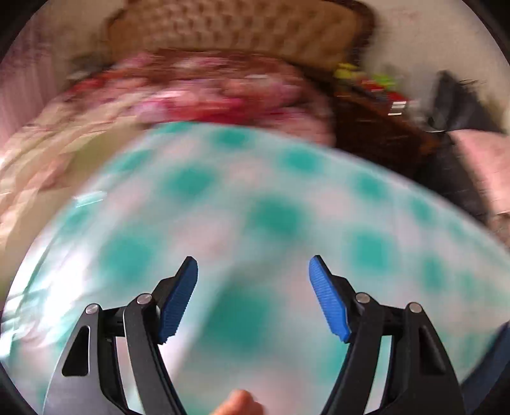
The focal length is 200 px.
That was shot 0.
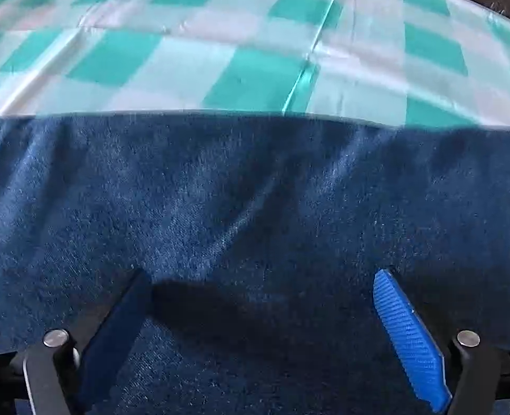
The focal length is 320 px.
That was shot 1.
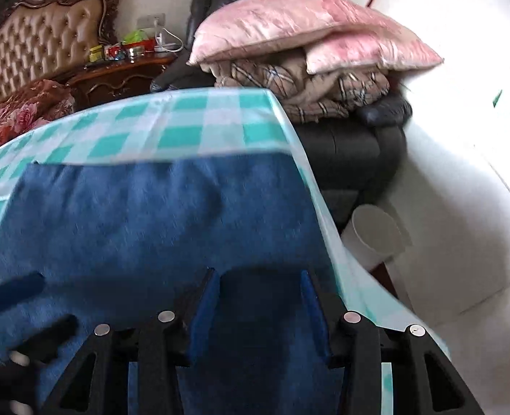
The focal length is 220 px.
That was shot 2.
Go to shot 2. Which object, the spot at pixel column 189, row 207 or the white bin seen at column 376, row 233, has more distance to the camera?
the white bin seen at column 376, row 233
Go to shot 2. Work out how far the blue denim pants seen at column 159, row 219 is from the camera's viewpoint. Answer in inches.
around 5.4 inches
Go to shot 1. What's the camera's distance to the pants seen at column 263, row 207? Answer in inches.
around 5.2 inches
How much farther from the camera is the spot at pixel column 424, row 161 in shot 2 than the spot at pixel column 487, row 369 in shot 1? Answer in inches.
22.0 inches
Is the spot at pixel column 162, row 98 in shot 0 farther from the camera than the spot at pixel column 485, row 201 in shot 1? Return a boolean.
true
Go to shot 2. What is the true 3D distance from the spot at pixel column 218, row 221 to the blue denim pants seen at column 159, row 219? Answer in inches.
around 1.6 inches
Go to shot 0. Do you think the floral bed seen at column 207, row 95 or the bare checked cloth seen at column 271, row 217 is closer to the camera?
the bare checked cloth
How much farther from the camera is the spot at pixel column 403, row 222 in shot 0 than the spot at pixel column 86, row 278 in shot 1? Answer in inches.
4.0 inches
